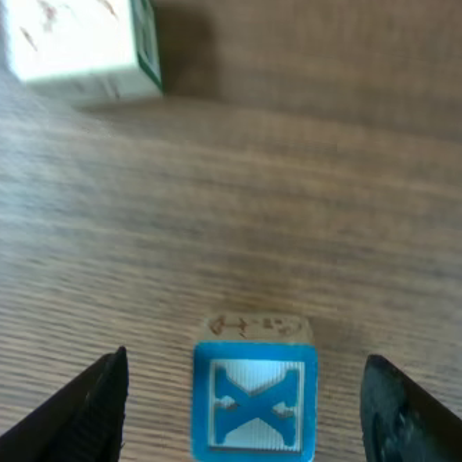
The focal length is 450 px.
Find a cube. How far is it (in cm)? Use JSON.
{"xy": [255, 364], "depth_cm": 10.3}
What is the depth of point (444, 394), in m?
0.14
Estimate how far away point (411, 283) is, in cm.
13.6
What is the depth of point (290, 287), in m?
0.14
